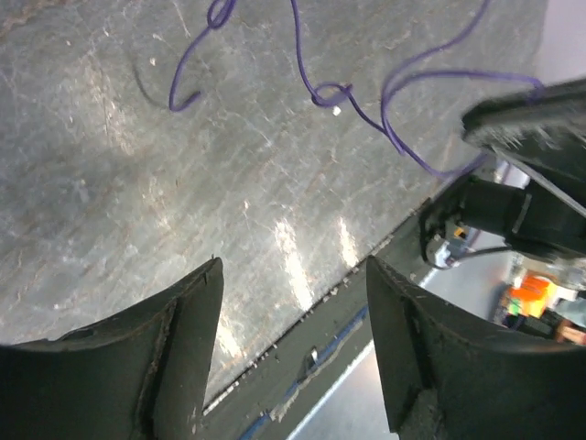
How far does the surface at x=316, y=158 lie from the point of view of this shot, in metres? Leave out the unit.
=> 0.262
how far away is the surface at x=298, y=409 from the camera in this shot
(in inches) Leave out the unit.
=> 13.4
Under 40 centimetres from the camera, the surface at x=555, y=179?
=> yes
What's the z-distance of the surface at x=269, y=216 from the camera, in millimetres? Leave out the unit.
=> 246
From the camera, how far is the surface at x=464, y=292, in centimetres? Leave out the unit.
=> 61.3
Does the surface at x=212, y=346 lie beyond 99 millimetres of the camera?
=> yes
